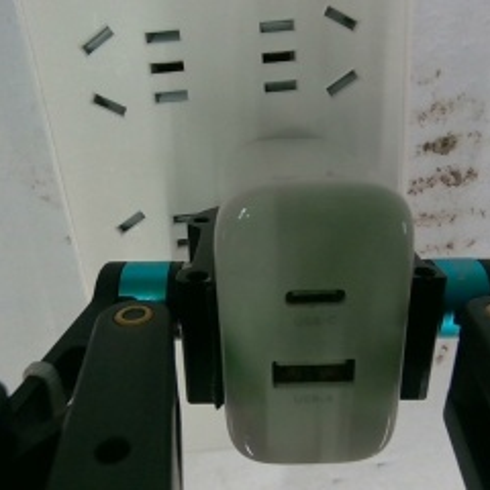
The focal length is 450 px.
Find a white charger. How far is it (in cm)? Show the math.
Position in the image: (313, 254)
Endpoints: (219, 302), (407, 302)
Size in the image = 407 - 219 = 188 px
Physical size ≈ 3.1 cm
Distance = focal length · physical size / size in the image = 450 · 3.1 / 188 = 7.4 cm
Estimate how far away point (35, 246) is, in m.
0.142
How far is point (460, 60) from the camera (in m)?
0.129
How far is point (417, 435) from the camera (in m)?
0.177
